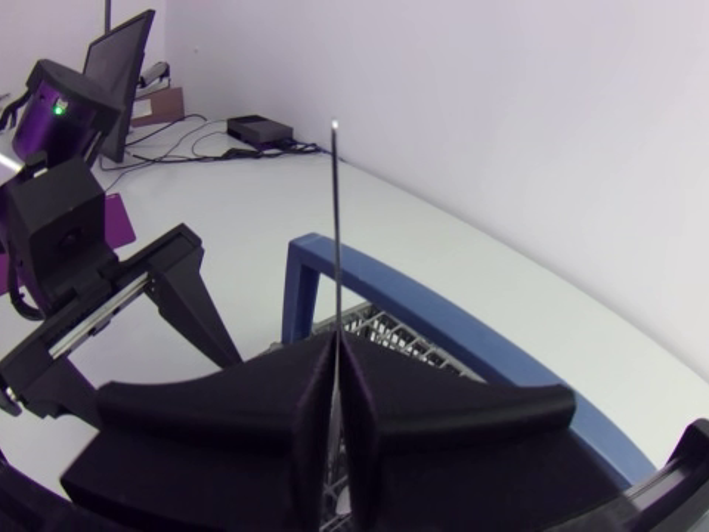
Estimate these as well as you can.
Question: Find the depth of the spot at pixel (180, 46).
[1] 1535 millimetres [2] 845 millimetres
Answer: 1

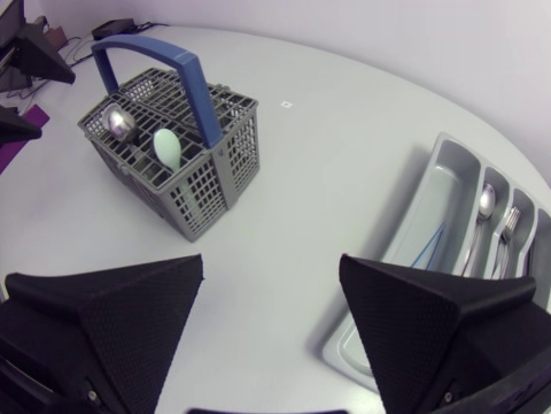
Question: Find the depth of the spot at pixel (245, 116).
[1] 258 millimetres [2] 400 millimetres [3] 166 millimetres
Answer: 1

